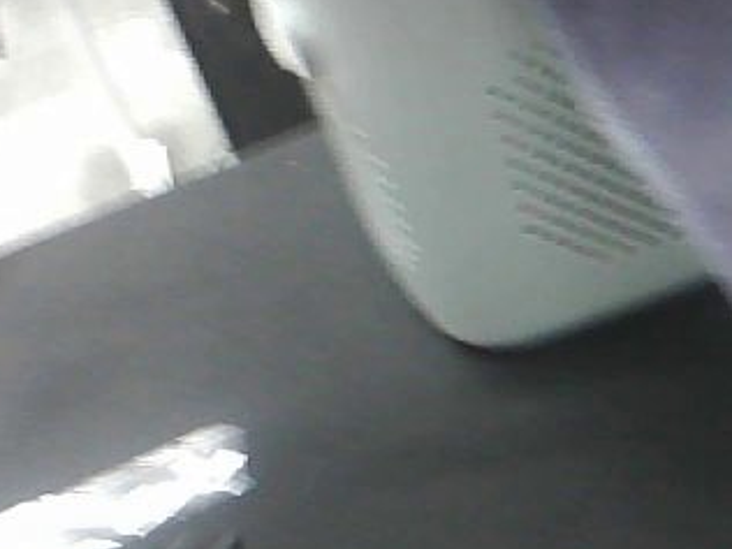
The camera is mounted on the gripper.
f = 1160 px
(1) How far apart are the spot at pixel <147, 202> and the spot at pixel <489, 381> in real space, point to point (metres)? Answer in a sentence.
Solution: The spot at pixel <147, 202> and the spot at pixel <489, 381> are 0.247 metres apart.
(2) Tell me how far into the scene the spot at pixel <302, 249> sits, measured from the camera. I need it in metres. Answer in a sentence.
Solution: The spot at pixel <302, 249> sits 0.504 metres from the camera.
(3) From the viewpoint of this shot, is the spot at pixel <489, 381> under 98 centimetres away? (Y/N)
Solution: Y.
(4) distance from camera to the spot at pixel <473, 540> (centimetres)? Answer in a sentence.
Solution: From the viewpoint of this photo, the spot at pixel <473, 540> is 34.4 centimetres away.
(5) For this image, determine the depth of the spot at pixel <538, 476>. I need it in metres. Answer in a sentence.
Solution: From the lens, the spot at pixel <538, 476> is about 0.354 metres away.
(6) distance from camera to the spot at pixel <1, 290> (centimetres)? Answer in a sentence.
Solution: Relative to the camera, the spot at pixel <1, 290> sits at a depth of 56.8 centimetres.
